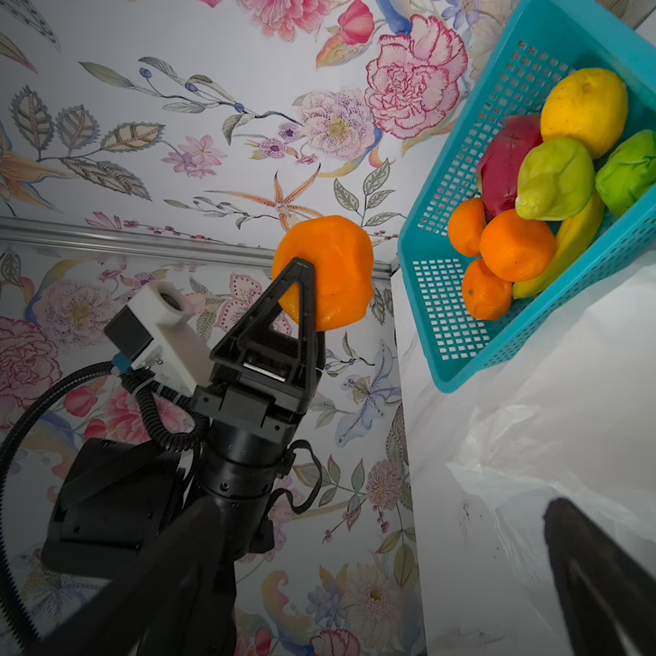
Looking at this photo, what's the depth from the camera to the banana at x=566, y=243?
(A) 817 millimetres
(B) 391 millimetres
(B)
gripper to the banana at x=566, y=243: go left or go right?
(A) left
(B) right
(B)
